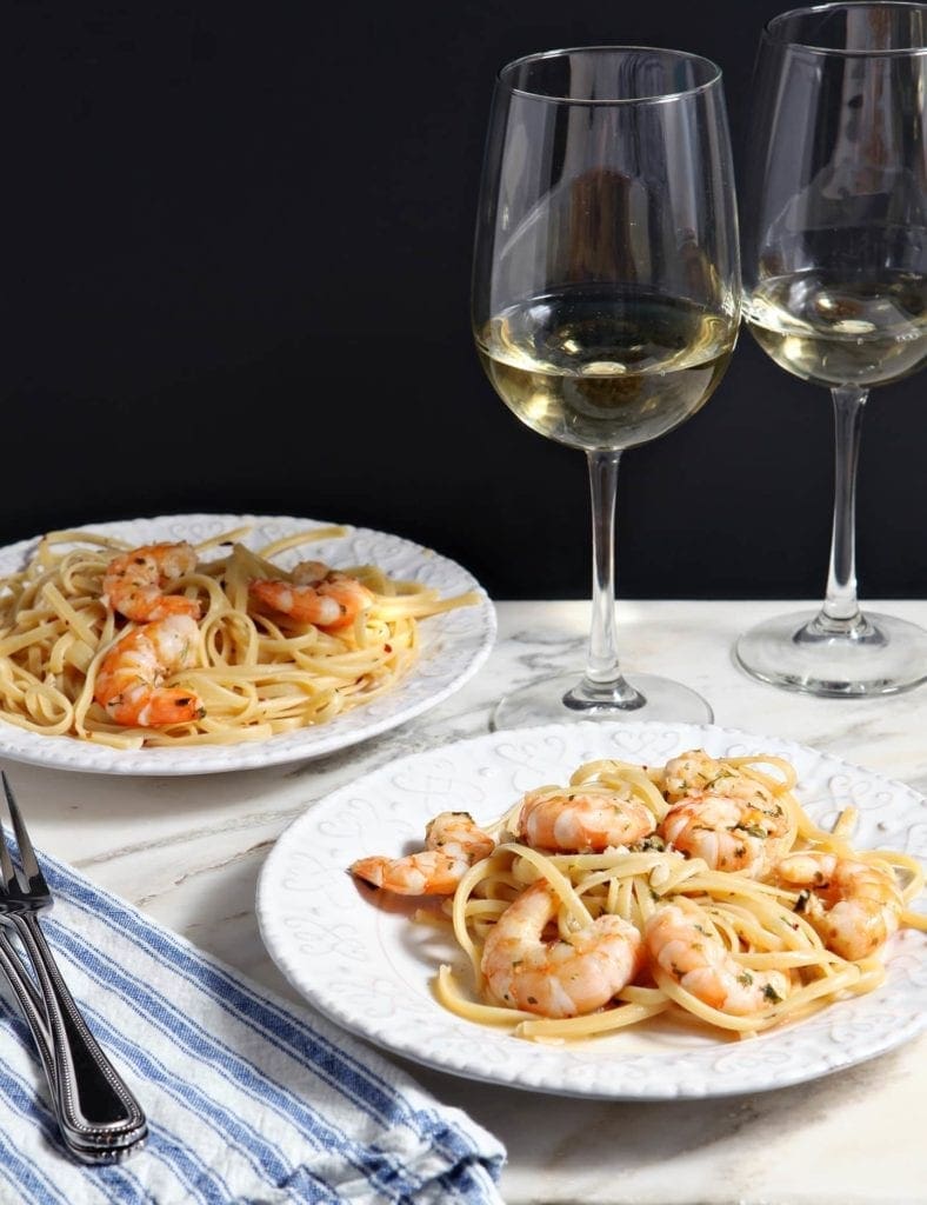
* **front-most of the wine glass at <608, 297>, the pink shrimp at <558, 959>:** The pink shrimp
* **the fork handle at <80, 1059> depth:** 725mm
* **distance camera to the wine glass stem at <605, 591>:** 939mm
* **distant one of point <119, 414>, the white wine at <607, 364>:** Point <119, 414>
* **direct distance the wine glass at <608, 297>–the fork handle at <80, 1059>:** 301mm
